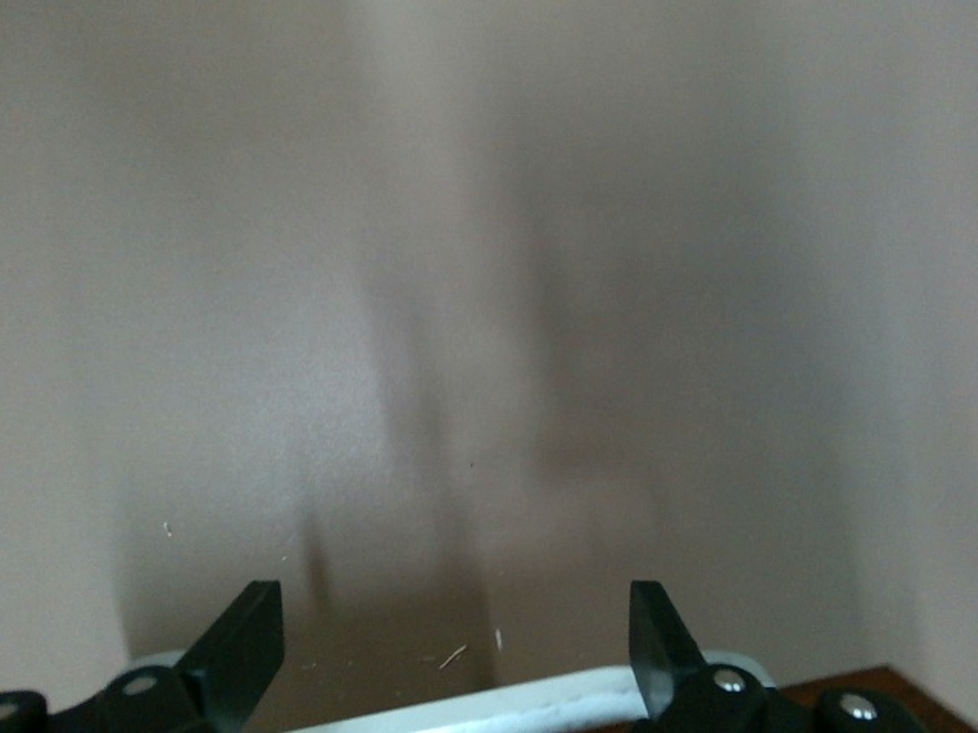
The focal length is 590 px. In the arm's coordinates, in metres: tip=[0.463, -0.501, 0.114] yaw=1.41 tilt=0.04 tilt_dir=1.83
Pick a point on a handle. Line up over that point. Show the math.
Handle: pixel (505, 706)
Spot straight below the gripper: (462, 485)
Gap right in the image ≈ 0.014 m
Gap up in the image ≈ -0.048 m
Image right, in the arm's axes = (cos(yaw), sin(yaw)) = (cos(1.41), sin(1.41)) = (0.160, 0.987)
Image up, in the arm's axes = (-sin(yaw), cos(yaw)) = (-0.987, 0.160)
Move = gap right * image right + gap up * image up = 0.014 * (0.160, 0.987) + (-0.048) * (-0.987, 0.160) = (0.050, 0.006) m
Target = tip + move = (0.463, -0.501) + (0.050, 0.006) = (0.513, -0.495) m
Distance to move = sqrt(0.050^2 + 0.006^2) = 0.050 m
Already lined up (within 0.02 m)? 0.050 >= 0.02, so no
